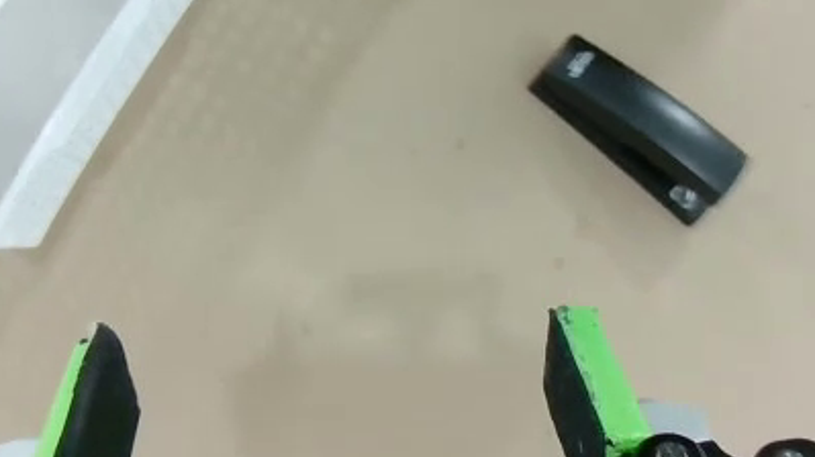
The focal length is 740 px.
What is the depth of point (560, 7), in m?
0.408
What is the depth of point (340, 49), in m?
0.397
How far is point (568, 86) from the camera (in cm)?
36.2
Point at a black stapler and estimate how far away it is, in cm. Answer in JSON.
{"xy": [658, 141], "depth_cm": 34.5}
